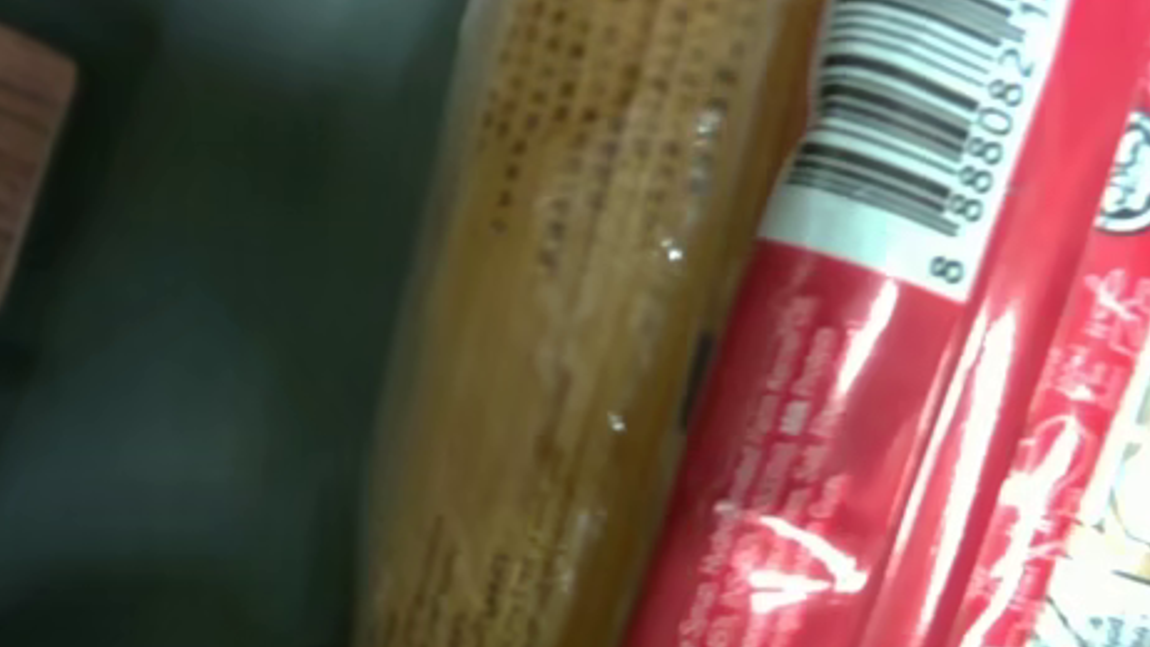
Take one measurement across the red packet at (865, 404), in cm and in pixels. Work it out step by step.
Real size ≈ 2.2 cm
Opposite edges: (721, 358), (1012, 452)
Size in pixels = √((1012 − 721)² + (452 − 358)²) = 306 px
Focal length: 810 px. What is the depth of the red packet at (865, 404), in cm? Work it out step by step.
Depth = focal length × real size / size in pixels = 810 × 2.2 / 306 = 5.8 cm
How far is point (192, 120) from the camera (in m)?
0.087
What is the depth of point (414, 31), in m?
0.089
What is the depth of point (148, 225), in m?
0.088
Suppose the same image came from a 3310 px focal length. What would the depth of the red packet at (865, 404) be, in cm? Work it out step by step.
Depth = focal length × real size / size in pixels = 3310 × 2.2 / 306 = 23.8 cm
